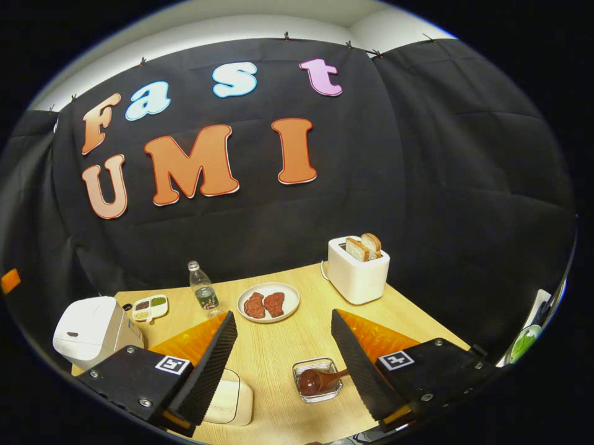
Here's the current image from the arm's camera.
<question>How far back from the lens is the point at column 195, row 230? A rough figure will do.</question>
<answer>0.75 m.</answer>
<question>Tell me the distance from the camera to the point at column 220, row 109. A rough figure will do.</question>
<answer>0.64 m.</answer>
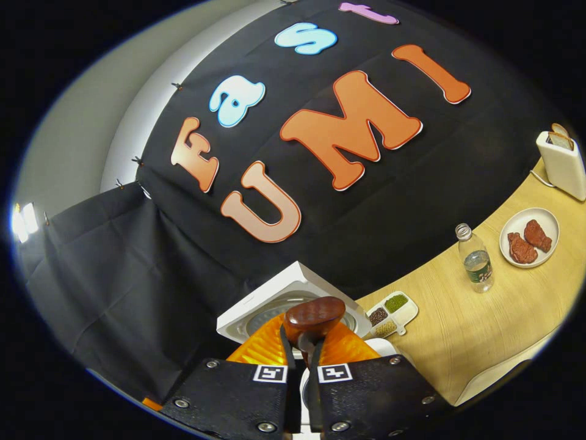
<question>How far back from the lens is the point at column 284, row 122? A rough figure will do.</question>
<answer>0.58 m.</answer>
<question>Tell me the distance from the camera to the point at column 179, row 203. A rough figure will do.</question>
<answer>0.90 m.</answer>
